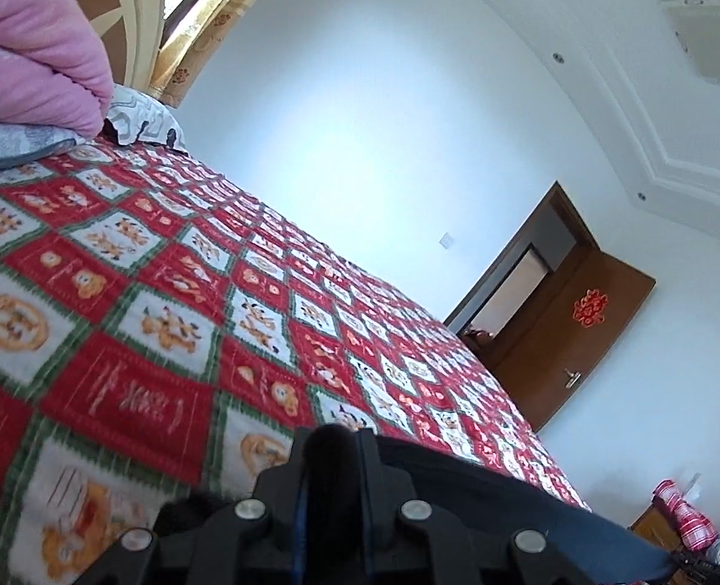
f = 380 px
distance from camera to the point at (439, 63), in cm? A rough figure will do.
208 cm
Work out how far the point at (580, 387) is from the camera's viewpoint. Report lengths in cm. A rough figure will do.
241 cm
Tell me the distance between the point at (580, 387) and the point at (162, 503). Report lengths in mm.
2947 mm
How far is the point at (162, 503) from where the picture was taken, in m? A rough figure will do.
0.13 m
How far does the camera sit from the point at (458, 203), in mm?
2492 mm
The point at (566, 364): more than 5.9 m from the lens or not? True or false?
false
